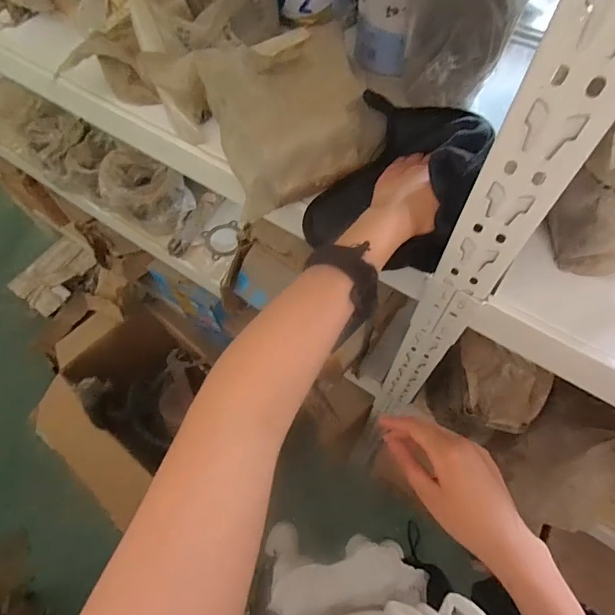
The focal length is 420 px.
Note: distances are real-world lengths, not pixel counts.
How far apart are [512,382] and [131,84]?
1.929ft

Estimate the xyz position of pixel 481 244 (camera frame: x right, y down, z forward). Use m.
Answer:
(0.134, -0.048, 0.321)

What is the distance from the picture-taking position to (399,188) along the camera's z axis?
15.52 inches

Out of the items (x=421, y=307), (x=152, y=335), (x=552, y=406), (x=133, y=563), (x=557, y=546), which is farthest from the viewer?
(x=152, y=335)

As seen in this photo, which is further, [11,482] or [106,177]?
[11,482]

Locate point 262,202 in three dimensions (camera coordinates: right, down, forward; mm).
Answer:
(-43, -101, 401)

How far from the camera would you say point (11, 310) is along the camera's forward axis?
5.499 feet

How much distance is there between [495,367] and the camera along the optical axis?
541 mm

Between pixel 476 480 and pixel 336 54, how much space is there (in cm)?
41.9

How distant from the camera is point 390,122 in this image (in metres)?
0.410

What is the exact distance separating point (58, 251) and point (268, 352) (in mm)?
1565

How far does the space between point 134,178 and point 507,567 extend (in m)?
0.806

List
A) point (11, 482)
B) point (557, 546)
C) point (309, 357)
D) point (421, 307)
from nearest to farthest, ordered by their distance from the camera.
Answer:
point (309, 357) → point (421, 307) → point (557, 546) → point (11, 482)

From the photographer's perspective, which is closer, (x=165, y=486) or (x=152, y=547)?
(x=152, y=547)

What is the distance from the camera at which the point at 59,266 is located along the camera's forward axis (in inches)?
58.54

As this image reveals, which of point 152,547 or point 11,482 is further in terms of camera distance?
point 11,482

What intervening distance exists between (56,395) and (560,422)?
1.153 metres

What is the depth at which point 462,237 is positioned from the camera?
328 millimetres

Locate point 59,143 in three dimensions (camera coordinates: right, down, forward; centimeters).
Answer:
(-48.8, -32.2, 82.3)

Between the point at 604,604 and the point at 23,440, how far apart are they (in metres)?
1.646

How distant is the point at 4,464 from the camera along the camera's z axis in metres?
1.393

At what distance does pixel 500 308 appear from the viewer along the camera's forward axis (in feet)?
1.201

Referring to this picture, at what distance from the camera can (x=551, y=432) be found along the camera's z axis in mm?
562
